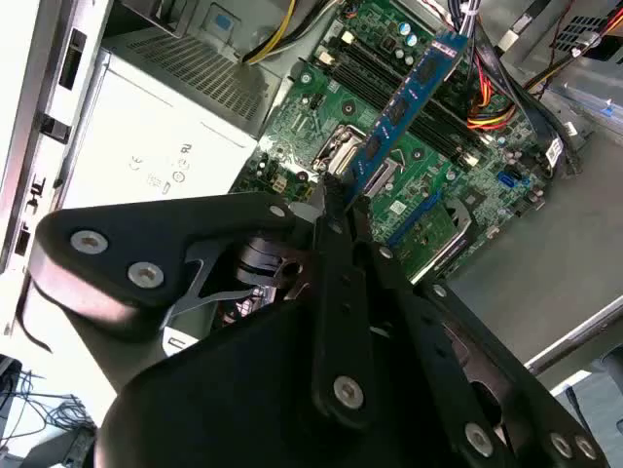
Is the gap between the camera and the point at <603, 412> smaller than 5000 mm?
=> Yes.
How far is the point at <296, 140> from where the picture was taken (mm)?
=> 341
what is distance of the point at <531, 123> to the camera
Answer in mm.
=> 252
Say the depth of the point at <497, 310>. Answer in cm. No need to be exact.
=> 34
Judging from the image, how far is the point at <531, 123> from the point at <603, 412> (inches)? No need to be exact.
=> 93
